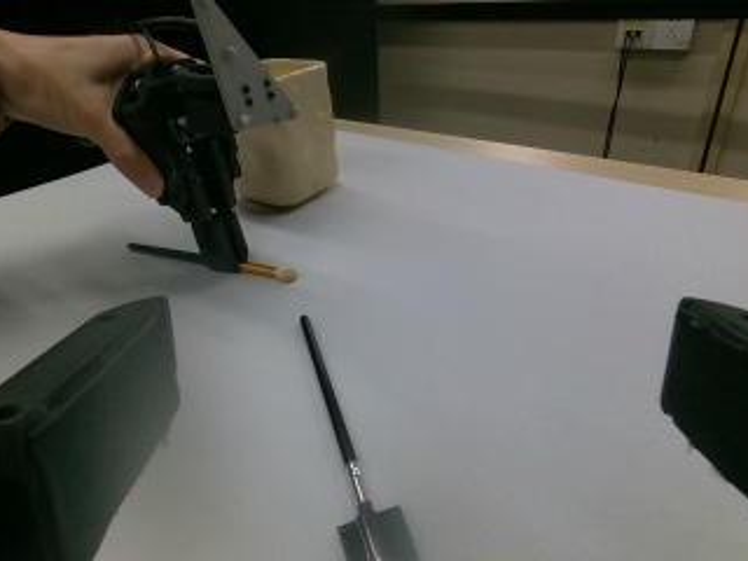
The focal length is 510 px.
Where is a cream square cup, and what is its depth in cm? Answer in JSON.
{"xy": [286, 155], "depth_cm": 41.9}
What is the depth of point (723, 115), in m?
1.25
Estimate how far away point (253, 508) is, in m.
0.20
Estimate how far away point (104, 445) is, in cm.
6.7
